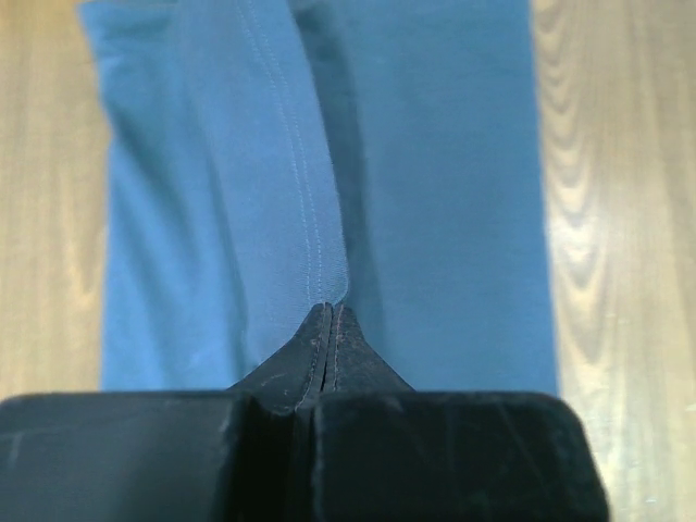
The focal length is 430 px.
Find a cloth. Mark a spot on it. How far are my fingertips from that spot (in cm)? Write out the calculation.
Where the fingertips would meet: at (334, 313), depth ≈ 14.9 cm
Cloth: at (387, 168), depth ≈ 23.0 cm
Ahead = object depth − fingertip depth = 23.0 − 14.9 = 8.1 cm
Right of the fingertips ≈ 2.6 cm
Down from the fingertips ≈ -7.0 cm
Straight-line distance = √(ahead² + right² + down²) = √(8.1² + 2.6² + (-7.0)²) = 11.0 cm
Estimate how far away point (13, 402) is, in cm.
3.4
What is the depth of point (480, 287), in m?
0.212
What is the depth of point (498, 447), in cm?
3.1
